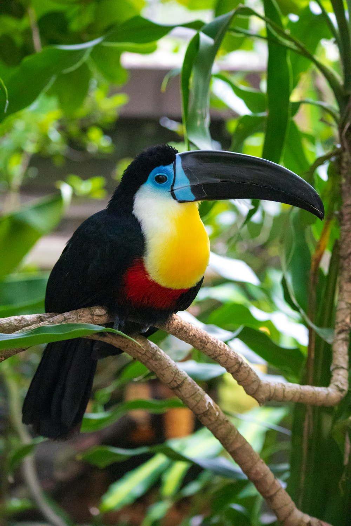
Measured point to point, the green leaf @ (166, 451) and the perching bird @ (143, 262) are 28.6 cm apart.
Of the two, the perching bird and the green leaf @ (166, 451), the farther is the green leaf.
